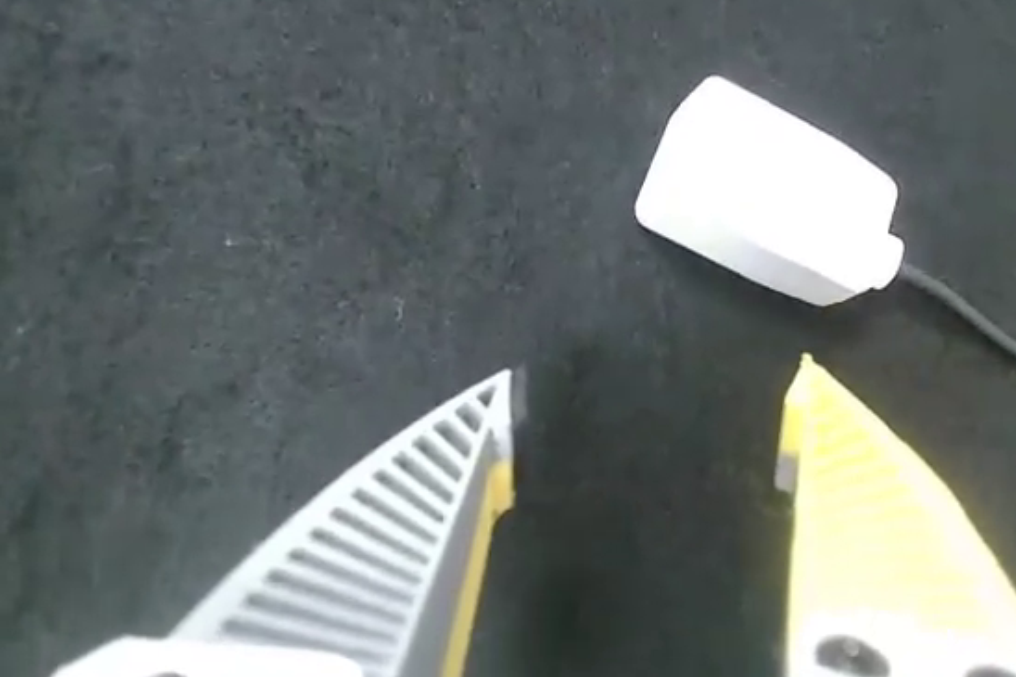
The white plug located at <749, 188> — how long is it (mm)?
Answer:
56
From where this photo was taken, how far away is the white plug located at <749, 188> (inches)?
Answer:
6.5
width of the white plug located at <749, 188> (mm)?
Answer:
34
